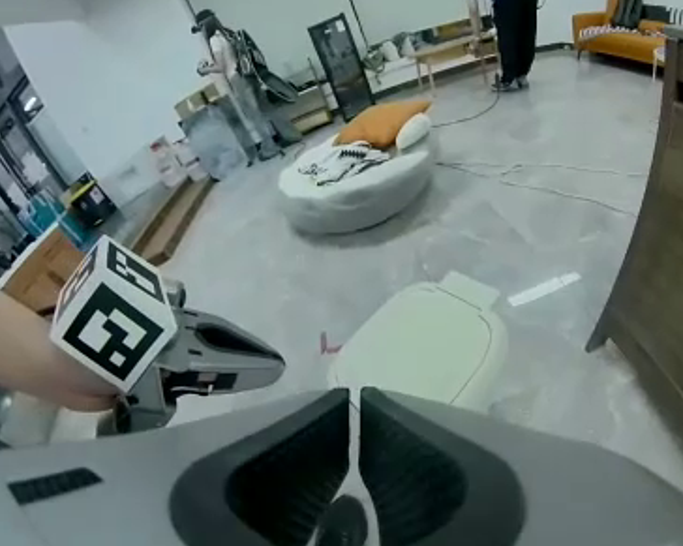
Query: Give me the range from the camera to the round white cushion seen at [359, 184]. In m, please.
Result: ~1.19 metres
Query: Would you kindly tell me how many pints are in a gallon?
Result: There are eight pints in a gallon.
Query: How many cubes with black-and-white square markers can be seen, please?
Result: Just one cube.
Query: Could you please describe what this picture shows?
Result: It is a wide-angle view from above a gripper in a large room with a shiny grey floor, furniture, a pale green lidded object and people in the background.
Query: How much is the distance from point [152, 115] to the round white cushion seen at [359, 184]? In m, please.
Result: ~3.48 metres
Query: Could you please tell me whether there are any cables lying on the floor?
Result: Yes, there are thin cables running across the floor.
